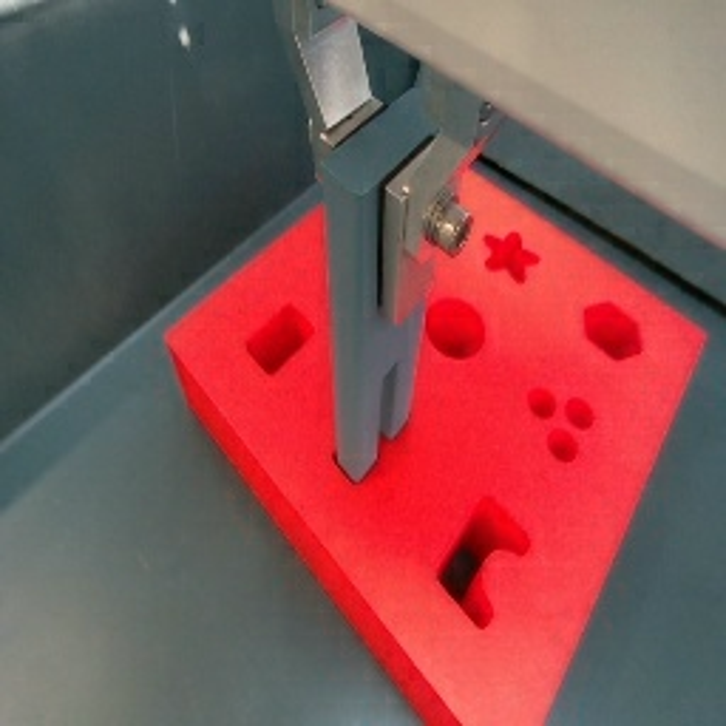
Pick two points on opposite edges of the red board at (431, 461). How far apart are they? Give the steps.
Actual size ≈ 24.4 cm
Edges: (303, 558), (653, 296)
Size in the image = √((653 - 303)² + (558 - 296)²) = 437 px
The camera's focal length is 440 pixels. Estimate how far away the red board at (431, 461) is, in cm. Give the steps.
Distance from the camera = focal length × actual size / size in the image = 440 × 24.4 / 437 = 24.6 cm
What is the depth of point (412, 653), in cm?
17.8
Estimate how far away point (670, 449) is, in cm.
28.4
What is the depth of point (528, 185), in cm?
40.5
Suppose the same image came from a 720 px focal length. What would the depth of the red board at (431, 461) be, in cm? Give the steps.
Distance from the camera = focal length × actual size / size in the image = 720 × 24.4 / 437 = 40.2 cm
